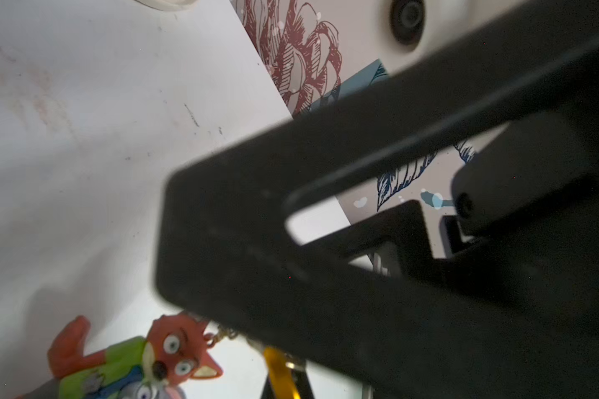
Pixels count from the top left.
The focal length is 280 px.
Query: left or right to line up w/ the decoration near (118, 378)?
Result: left
